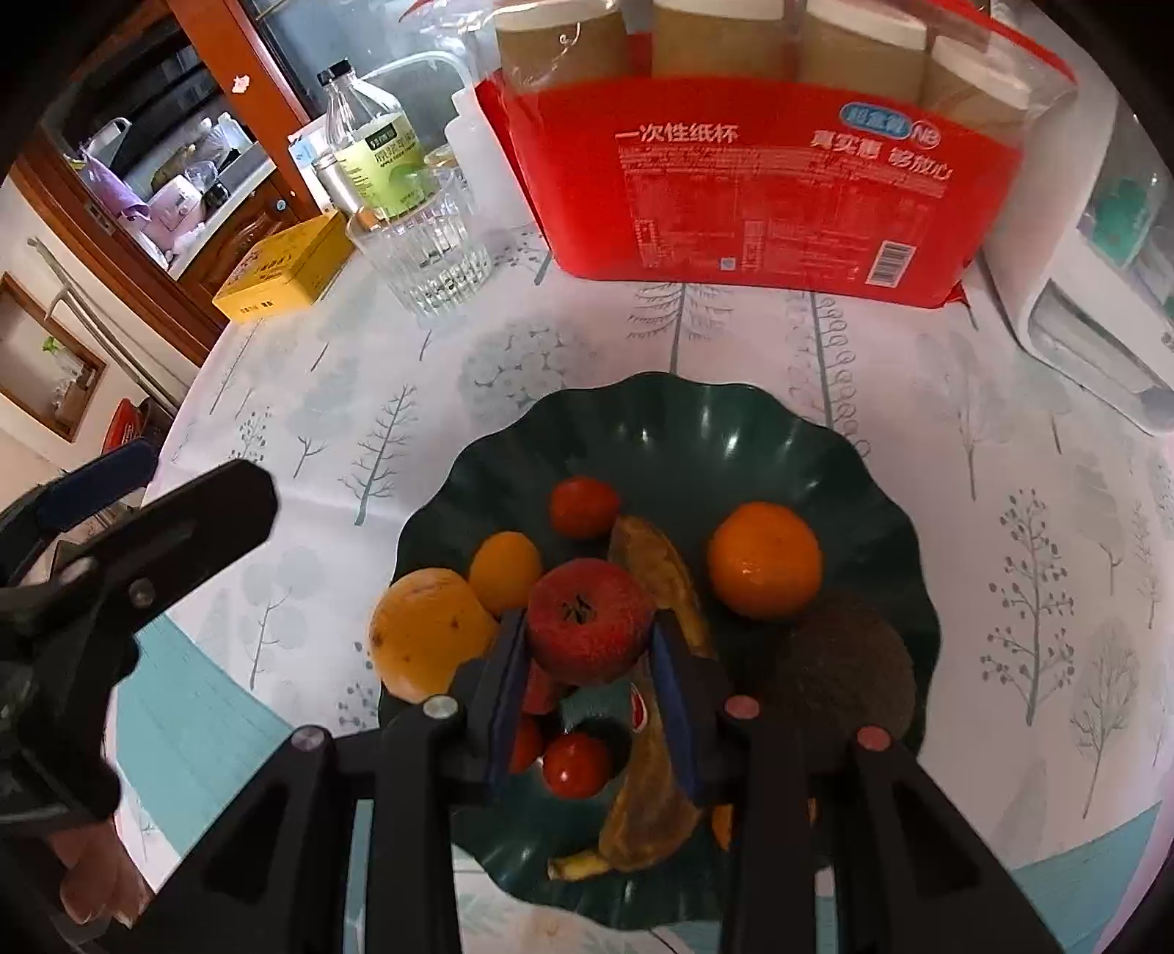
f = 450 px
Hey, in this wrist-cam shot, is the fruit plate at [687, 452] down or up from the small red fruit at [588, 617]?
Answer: up
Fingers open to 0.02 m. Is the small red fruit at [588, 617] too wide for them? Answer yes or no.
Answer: yes
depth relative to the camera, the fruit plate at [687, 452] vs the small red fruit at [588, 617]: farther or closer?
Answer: farther
